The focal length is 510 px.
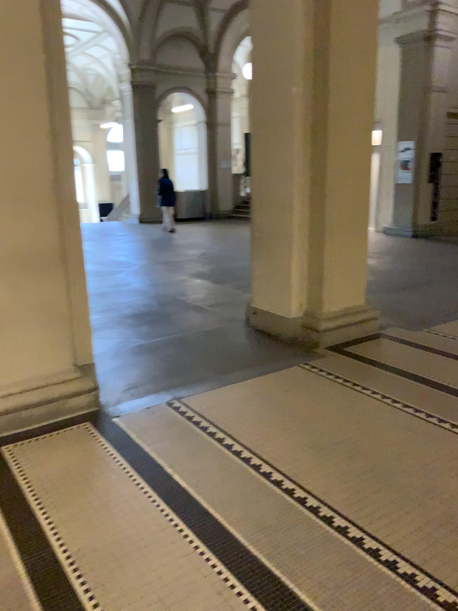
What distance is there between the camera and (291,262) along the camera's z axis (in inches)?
173

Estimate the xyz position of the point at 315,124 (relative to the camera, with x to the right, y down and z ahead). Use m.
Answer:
(0.67, -1.42, 4.07)

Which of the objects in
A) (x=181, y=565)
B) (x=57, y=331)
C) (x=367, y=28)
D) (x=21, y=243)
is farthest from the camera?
(x=367, y=28)

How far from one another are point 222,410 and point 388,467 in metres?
1.05

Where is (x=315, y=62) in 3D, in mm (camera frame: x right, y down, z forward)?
(657, -1867, 3963)

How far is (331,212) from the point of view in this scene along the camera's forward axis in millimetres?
4207

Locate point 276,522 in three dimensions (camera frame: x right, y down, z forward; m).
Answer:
(0.19, 0.89, 2.09)

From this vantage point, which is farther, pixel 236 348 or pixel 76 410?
pixel 236 348

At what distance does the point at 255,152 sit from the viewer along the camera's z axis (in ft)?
14.4

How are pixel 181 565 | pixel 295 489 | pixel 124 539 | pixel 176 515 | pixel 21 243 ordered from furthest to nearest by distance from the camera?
1. pixel 21 243
2. pixel 295 489
3. pixel 176 515
4. pixel 124 539
5. pixel 181 565

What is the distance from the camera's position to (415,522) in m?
2.09

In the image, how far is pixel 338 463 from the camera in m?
2.51

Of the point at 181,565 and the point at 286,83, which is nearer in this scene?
the point at 181,565

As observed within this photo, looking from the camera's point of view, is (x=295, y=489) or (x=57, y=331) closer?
(x=295, y=489)

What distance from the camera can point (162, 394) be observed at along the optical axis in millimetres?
3410

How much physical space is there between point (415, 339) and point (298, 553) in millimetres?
2841

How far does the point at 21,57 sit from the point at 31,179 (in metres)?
0.62

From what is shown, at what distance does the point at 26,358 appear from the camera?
9.71ft

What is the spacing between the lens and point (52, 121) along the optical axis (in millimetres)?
2840

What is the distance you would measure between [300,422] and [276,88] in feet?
8.80

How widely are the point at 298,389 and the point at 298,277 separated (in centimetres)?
124

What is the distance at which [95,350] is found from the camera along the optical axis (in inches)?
169

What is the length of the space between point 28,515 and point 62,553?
1.04ft
